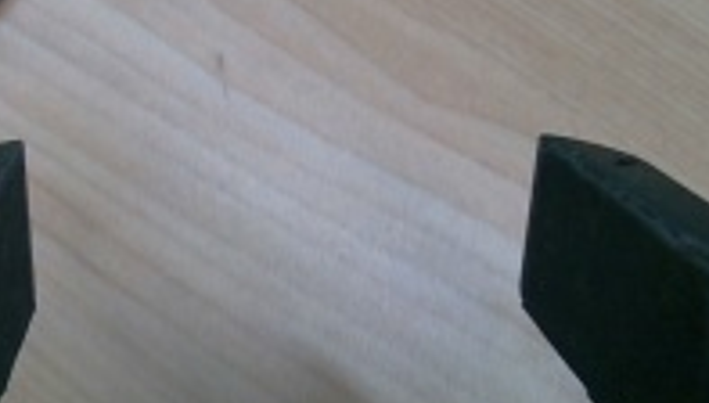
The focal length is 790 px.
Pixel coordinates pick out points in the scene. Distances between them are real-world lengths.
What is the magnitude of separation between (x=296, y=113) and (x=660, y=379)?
8.8cm

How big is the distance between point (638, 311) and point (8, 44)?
0.12 m

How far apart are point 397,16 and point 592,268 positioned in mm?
91

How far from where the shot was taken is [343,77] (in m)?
0.16

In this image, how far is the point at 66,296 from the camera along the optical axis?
126 mm

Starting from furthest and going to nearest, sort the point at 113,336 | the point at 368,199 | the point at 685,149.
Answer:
1. the point at 685,149
2. the point at 368,199
3. the point at 113,336

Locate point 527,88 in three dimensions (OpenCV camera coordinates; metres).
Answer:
(0.035, -0.024, 0.169)

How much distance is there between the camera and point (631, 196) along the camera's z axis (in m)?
0.09

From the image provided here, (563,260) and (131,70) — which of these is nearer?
(563,260)

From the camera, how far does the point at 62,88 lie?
0.457 feet

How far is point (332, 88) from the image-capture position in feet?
0.51

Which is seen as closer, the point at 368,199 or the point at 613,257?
the point at 613,257

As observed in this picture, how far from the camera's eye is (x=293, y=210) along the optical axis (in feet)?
0.47

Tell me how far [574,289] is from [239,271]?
0.06m

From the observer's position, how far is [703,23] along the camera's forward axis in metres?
0.19

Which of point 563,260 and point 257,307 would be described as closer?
point 563,260

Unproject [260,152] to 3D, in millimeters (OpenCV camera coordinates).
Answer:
(-18, -9, 146)

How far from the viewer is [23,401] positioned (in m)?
0.12

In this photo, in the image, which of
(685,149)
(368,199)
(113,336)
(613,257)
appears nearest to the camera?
(613,257)

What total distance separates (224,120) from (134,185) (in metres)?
0.02

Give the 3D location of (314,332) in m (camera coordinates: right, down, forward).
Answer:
(-0.007, 0.022, 0.136)

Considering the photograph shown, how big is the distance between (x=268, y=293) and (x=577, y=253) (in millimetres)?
60

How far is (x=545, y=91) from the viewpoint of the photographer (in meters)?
0.17
